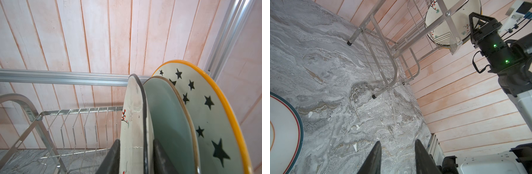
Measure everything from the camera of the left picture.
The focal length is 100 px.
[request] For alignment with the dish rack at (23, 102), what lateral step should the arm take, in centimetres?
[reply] Just about 21.8 cm left.
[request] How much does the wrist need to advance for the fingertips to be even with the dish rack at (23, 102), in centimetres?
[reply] Around 10.3 cm to go.
